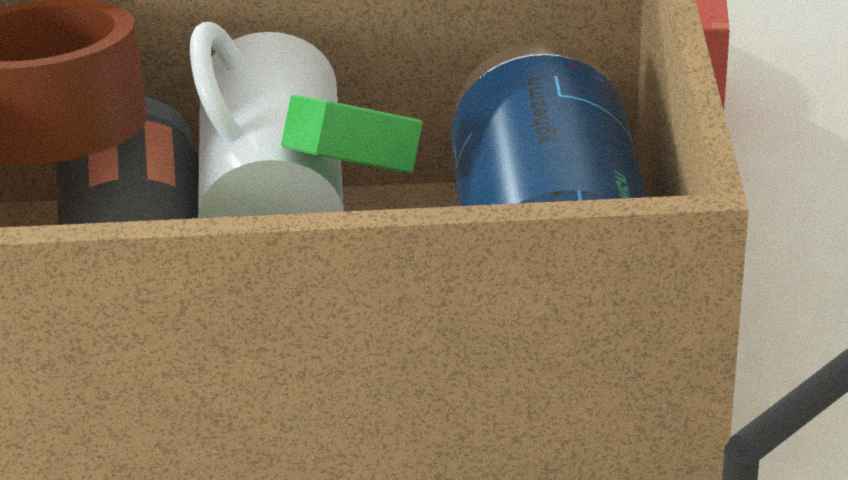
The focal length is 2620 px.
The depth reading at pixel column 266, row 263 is 1102 mm.
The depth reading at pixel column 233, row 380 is 1142 mm.
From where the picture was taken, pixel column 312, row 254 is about 1101 mm away.
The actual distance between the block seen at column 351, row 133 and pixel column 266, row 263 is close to 116 mm.
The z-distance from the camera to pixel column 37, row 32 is 1279 mm.
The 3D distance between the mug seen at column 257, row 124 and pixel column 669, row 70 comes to 196 mm.
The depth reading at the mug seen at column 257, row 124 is 1236 mm.
